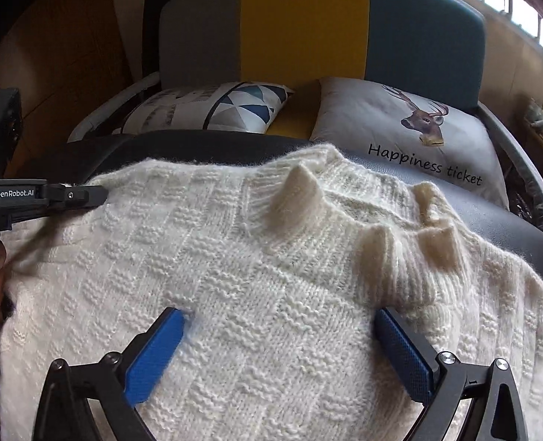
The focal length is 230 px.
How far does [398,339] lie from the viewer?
77 mm

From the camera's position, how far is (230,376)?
8.9 cm

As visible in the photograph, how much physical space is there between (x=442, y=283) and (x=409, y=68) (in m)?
0.653

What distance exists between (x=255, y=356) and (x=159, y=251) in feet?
0.297

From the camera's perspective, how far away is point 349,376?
0.282 ft

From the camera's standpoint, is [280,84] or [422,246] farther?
[280,84]

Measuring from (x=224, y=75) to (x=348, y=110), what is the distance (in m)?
0.456

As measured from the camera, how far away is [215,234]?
0.464 ft

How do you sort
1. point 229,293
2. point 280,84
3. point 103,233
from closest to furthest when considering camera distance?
point 229,293 → point 103,233 → point 280,84

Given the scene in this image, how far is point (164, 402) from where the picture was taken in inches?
3.07

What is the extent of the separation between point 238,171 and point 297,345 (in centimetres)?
12.7

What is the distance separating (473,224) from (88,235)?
343 millimetres

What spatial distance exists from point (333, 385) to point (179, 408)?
0.256ft

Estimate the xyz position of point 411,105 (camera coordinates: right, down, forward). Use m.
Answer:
(0.316, -0.275, 0.403)

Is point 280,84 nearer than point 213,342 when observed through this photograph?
No

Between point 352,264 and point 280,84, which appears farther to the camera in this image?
point 280,84

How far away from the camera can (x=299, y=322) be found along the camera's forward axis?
0.342 ft

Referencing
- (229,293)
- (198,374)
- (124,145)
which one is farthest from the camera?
(124,145)

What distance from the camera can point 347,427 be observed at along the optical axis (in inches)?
2.73

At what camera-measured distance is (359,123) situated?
1.395 ft

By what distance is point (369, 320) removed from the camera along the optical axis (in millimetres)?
103

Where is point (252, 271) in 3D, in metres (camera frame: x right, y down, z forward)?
(-0.011, 0.028, 0.123)

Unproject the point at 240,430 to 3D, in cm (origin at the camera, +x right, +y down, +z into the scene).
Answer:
(-1.6, 9.6, 7.1)
